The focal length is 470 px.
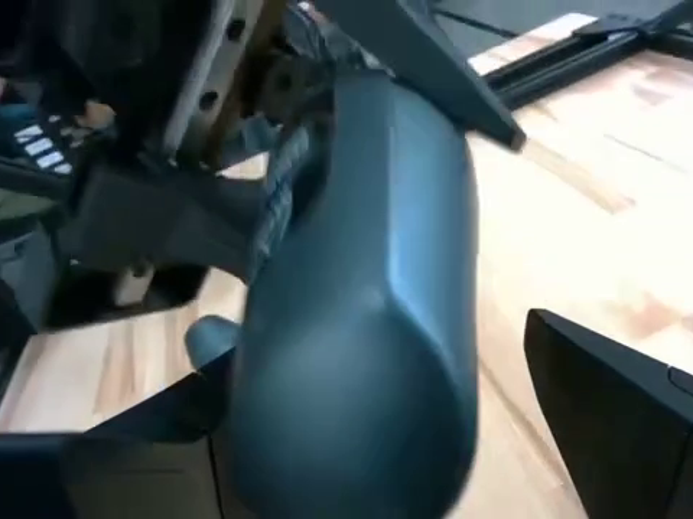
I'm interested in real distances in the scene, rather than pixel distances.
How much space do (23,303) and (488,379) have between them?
22.6 centimetres

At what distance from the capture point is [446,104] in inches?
3.26

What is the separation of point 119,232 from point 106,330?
1.260 ft

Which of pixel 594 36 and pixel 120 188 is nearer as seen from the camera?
pixel 120 188

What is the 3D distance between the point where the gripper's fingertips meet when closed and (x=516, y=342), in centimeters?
19.5

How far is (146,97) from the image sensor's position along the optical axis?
121 millimetres

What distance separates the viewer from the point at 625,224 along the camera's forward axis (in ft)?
1.037

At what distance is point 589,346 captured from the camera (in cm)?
8.1

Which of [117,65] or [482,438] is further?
[482,438]

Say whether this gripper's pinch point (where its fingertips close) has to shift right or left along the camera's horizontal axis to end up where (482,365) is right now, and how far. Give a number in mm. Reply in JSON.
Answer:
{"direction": "right", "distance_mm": 64}

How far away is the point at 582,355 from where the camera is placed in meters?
0.079

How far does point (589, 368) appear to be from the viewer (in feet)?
0.253

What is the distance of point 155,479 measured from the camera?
0.159 ft

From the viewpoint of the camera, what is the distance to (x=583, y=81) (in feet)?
1.582

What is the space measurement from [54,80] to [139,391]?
310 mm

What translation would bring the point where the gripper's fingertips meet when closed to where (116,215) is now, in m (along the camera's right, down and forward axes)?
(-0.073, -0.028, 0.007)

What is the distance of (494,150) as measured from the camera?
0.445 m

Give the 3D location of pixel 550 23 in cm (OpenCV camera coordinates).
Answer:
(27.7, -32.0, 61.0)

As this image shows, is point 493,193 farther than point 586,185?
Yes

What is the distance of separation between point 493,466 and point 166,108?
0.216 meters

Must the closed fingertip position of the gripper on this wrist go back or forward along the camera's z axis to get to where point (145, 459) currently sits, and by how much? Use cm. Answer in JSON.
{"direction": "back", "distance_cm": 6.1}

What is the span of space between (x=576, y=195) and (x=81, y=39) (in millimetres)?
348

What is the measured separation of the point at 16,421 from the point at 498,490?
387mm

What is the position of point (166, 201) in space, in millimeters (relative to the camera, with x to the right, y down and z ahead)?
(-42, -14, 114)

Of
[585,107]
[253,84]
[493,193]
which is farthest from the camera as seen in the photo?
[585,107]

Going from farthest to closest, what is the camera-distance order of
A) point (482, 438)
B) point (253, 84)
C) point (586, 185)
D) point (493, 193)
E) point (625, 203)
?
point (493, 193), point (586, 185), point (625, 203), point (482, 438), point (253, 84)

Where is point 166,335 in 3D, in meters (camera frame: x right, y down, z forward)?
(-0.153, 0.065, 0.414)
